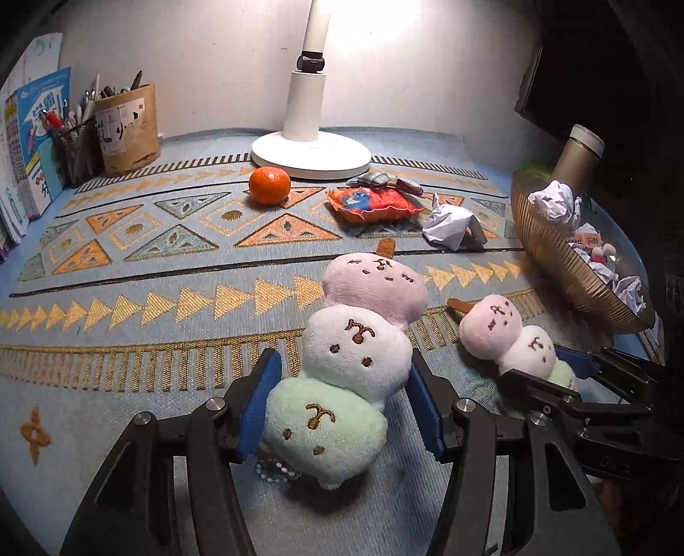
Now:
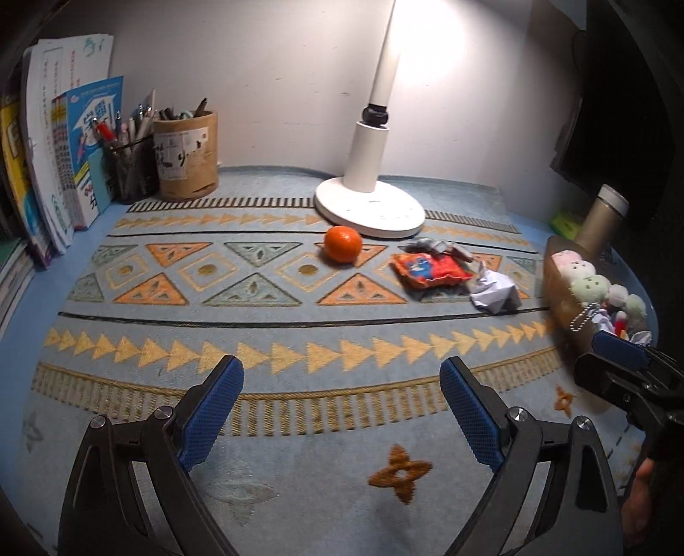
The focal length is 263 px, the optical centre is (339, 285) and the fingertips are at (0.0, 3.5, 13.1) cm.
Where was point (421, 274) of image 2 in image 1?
[357, 207]
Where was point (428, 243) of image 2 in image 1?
[368, 176]
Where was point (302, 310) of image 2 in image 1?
[218, 254]
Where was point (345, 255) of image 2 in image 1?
[270, 195]
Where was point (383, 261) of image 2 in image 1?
[318, 201]
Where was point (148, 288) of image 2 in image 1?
[80, 255]
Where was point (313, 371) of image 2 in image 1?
[221, 315]
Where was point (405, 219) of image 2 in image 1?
[347, 160]
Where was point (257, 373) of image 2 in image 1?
[161, 322]
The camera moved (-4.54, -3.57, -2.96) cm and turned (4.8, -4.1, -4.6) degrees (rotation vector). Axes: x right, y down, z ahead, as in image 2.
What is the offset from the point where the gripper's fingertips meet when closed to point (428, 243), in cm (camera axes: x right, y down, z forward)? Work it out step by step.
Match in image 1: (368, 176)
Lens distortion: too large to triangulate
Depth by eye: about 27.2 cm
Right of the camera: about 9.7 cm
Down from the camera: about -4.6 cm
From the fingertips = (right, down, depth) - fingertips = (9.7, -4.6, 27.2) - (0.0, 3.5, 13.1) = (9.7, -8.1, 14.1) cm
Between the fingers? no
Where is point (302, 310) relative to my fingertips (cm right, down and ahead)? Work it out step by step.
Match in image 1: (218, 254)
Lens distortion: too large to triangulate
Depth by eye: about 22.0 cm
Right of the camera = (x - centre x) * depth / focal length = (302 - 339) * 22.0 / 263 = -3.1 cm
Down from the camera = (y - centre y) * depth / focal length = (310 - 285) * 22.0 / 263 = 2.1 cm
From the fingertips = (right, down, depth) - fingertips = (-3.1, 2.1, 22.0) - (0.0, 3.5, 13.1) = (-3.1, -1.4, 8.9) cm
Between the fingers? no
